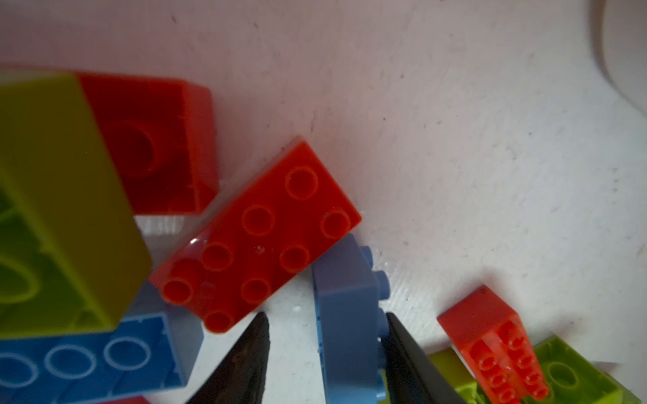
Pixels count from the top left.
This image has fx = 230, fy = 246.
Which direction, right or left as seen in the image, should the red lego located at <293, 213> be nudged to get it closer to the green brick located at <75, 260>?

left

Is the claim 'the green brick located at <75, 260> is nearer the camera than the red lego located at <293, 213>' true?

yes

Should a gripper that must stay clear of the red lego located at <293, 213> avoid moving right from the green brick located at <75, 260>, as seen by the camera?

yes

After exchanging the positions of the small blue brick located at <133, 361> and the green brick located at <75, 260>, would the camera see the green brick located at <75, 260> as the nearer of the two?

no

